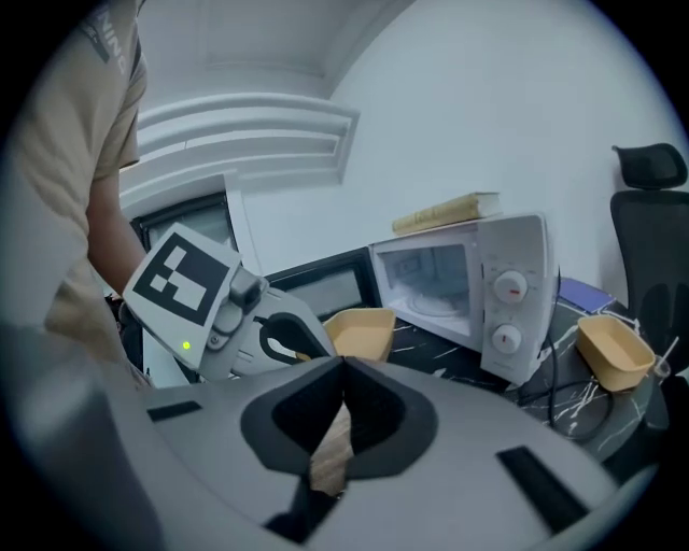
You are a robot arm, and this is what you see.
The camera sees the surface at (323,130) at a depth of 108 cm.
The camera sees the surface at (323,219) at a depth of 136 cm.
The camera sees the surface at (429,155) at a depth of 68 cm.
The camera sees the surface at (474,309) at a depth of 24 cm.
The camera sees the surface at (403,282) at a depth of 54 cm.
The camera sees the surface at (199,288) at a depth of 9 cm.
